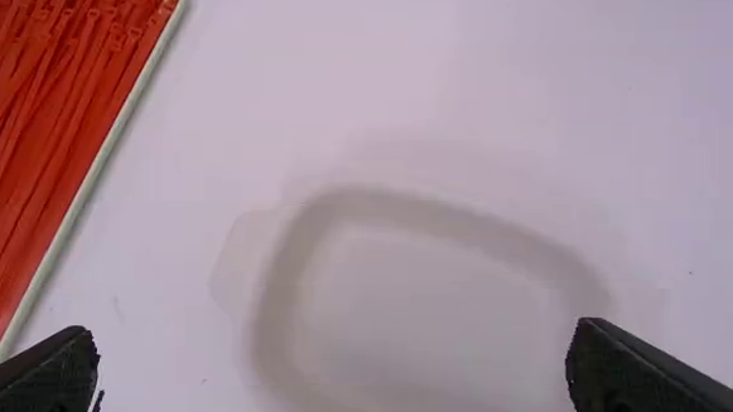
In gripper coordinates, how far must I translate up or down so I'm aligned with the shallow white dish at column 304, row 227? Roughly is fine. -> down: 0.10 metres
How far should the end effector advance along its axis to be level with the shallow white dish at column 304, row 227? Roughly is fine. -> 0.20 metres
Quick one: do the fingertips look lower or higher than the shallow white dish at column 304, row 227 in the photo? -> lower
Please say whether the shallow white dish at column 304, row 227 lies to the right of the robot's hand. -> no
